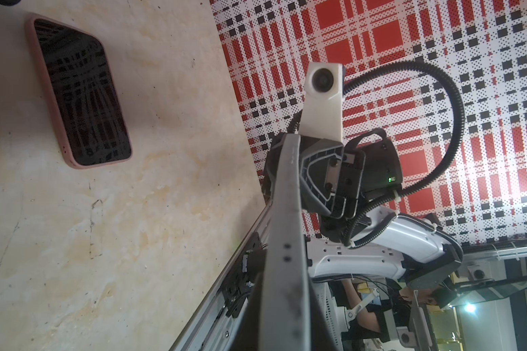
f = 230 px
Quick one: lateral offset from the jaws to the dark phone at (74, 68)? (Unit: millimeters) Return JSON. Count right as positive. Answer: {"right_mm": -225}
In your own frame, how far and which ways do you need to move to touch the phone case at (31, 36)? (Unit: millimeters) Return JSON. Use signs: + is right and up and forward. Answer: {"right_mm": -241, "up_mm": 84, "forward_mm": 190}
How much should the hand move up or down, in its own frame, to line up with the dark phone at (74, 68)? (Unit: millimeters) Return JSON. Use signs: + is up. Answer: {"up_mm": 54}
